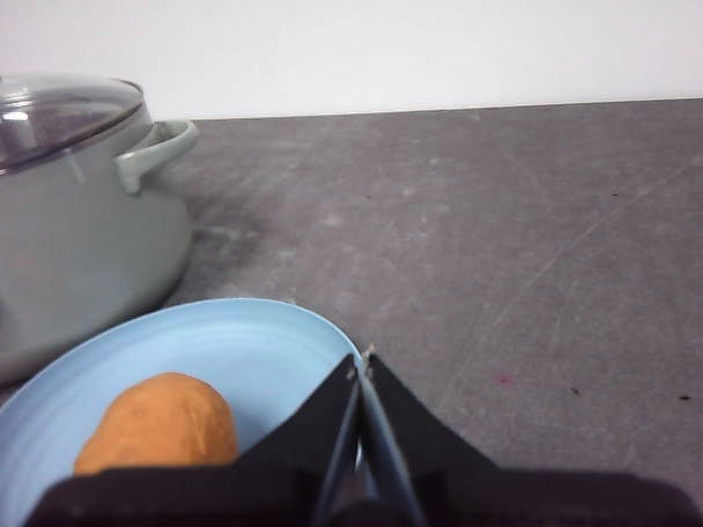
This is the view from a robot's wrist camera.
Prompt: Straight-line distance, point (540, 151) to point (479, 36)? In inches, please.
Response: 8

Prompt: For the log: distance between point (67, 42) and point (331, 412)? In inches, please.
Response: 35

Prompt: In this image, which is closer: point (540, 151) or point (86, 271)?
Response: point (86, 271)

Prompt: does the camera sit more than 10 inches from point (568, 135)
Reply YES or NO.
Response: YES

